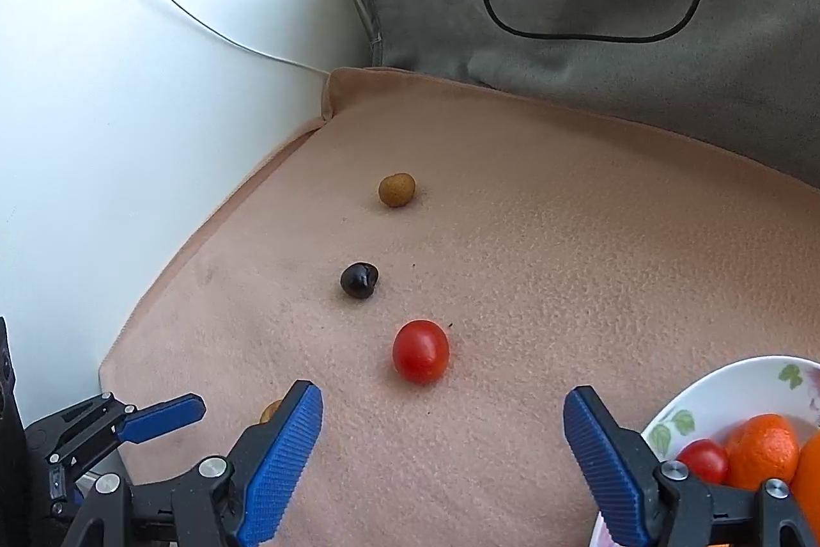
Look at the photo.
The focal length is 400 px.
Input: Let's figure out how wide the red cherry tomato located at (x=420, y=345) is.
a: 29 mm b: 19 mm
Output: a
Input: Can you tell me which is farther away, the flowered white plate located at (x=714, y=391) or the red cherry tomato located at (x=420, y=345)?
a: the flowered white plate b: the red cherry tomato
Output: b
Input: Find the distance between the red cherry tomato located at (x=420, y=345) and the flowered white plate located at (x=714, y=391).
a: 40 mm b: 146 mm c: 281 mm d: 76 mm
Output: b
